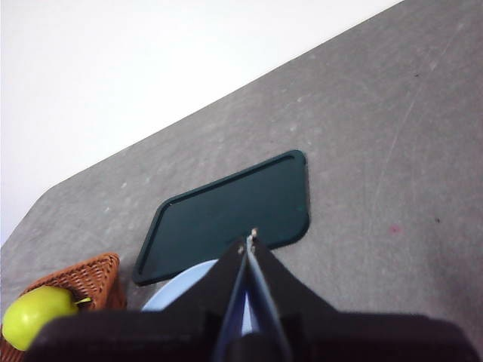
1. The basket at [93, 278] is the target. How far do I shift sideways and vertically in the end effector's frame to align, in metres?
Go 0.210 metres left and 0.222 metres down.
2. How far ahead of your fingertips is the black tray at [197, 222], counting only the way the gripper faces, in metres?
0.327 metres ahead.
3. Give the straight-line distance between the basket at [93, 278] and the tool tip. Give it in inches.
I estimate 16.4 inches.
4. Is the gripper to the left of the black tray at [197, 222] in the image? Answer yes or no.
no
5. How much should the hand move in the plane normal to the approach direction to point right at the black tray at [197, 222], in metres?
Move 0.072 metres left and 0.161 metres down.
